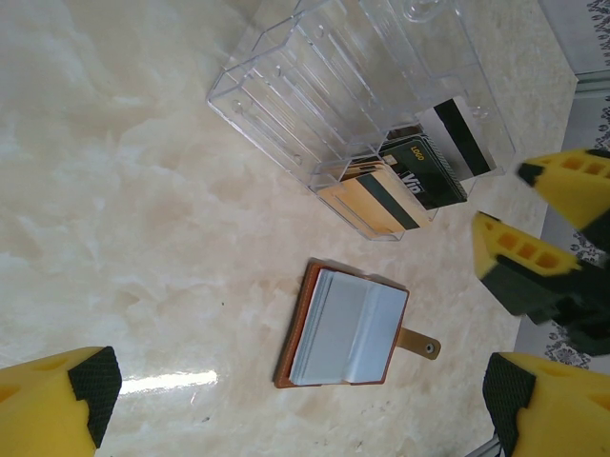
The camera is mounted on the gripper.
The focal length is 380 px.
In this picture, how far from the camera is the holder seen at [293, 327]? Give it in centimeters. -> About 29.6 centimeters from the camera.
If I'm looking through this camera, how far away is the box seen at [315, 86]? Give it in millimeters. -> 276 millimeters, roughly.
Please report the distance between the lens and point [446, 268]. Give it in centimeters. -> It's roughly 46.6 centimeters from the lens.
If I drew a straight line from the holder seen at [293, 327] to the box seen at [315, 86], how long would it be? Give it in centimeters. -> That's roughly 18.5 centimeters.
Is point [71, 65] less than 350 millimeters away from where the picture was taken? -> Yes
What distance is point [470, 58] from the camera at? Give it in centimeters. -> The camera is 42.1 centimeters from point [470, 58].
